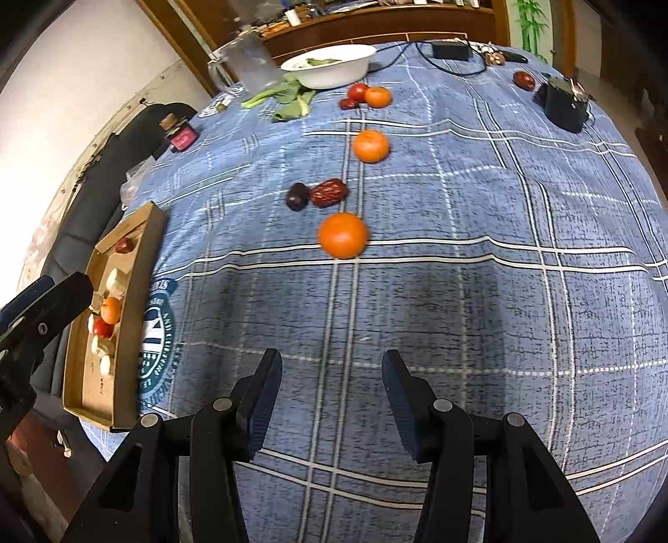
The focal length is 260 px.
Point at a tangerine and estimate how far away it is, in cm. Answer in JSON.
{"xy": [344, 232], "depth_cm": 16.7}
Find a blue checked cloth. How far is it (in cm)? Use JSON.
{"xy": [513, 265], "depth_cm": 13.9}
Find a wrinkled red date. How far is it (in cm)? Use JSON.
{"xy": [332, 191], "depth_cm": 19.9}
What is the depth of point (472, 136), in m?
0.193
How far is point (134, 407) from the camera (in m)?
0.194
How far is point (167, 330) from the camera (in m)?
0.221
